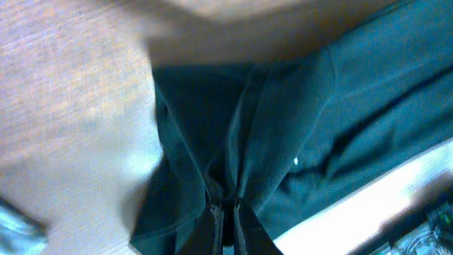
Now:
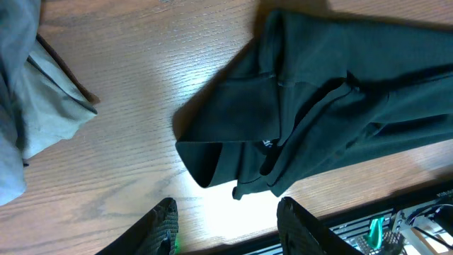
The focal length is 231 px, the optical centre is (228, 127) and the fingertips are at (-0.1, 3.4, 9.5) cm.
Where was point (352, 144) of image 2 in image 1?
[305, 198]
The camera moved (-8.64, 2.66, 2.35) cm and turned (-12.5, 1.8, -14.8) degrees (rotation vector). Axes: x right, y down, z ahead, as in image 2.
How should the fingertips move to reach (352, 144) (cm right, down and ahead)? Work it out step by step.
Same point in image 1: (305, 198)
Lens distortion: small
With the camera's turn undone = (305, 198) rotated by (12.5, -1.8, 14.8) degrees = (280, 161)
Shift in x = 280 - 352 = -72 px
Pixels from centre = 280 - 228 = 52 px
Depth = (focal length · move right - pixels from centre · move ahead) / shift = (231 · (-8.64) - 52 · 2.35) / (-72) = (-1995.84 - 122.2) / (-72) = -2118.04 / (-72) = 29.4 cm
Right of the camera = (x - centre x) · depth / focal length = (352 - 228) · 29.4 / 231 = 15.8 cm
Down from the camera = (y - centre y) · depth / focal length = (144 - 127) · 29.4 / 231 = 2.2 cm
Offset = (right, down, depth) - fingertips = (15.8, 2.2, 29.4) - (-0.1, 3.4, 9.5) = (15.9, -1.2, 19.9) cm
Is that point where the fingertips would close? no
